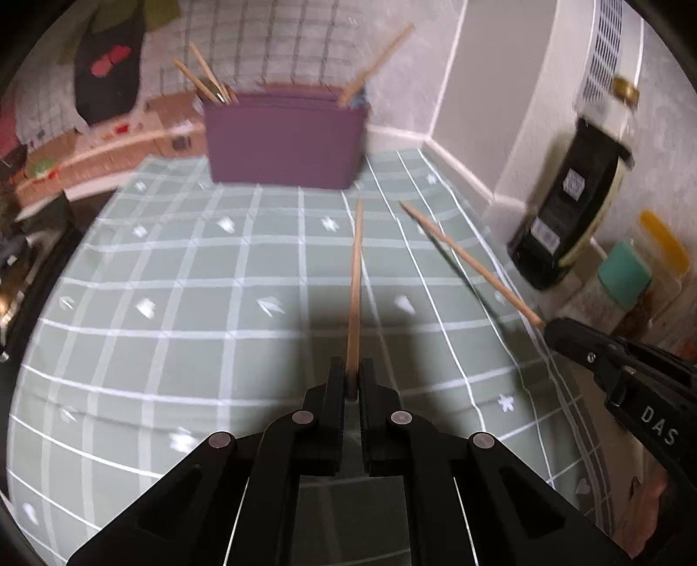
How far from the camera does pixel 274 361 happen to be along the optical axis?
5.99 inches

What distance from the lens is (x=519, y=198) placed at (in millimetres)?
257

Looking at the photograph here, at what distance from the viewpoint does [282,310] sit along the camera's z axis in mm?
178

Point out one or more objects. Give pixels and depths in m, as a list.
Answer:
- purple utensil bin (285, 138): 0.244 m
- green grid-pattern cloth (174, 304): 0.165 m

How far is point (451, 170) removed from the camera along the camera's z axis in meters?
0.306

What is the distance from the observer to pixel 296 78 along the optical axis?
0.277 m

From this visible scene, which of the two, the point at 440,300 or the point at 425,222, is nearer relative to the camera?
the point at 440,300

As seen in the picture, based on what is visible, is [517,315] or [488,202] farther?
[488,202]

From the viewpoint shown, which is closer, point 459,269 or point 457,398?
point 457,398

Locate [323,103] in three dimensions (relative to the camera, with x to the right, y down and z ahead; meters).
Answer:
(-0.033, -0.237, 0.271)

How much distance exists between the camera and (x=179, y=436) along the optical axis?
0.356 ft

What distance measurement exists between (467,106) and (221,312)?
37.1cm

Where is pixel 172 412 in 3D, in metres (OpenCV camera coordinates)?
(-0.100, 0.066, 0.116)

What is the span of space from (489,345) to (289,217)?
0.211 meters

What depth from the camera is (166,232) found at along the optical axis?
0.211 meters

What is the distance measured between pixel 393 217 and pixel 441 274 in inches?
3.40

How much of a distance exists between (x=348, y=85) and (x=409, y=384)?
1.256ft

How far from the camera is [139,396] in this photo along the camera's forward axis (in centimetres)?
11.5
